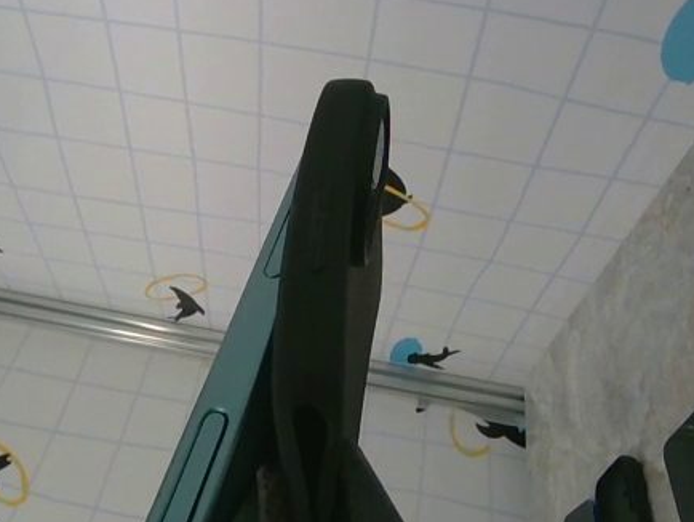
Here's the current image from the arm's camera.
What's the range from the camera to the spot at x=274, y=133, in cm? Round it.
~61 centimeters
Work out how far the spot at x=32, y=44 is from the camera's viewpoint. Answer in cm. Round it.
~56 centimeters
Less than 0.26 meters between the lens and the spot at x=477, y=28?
No
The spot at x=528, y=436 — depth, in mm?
~811 millimeters
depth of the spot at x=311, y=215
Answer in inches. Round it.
~4 inches
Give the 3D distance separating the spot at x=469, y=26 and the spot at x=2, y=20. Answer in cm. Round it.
~42 centimeters
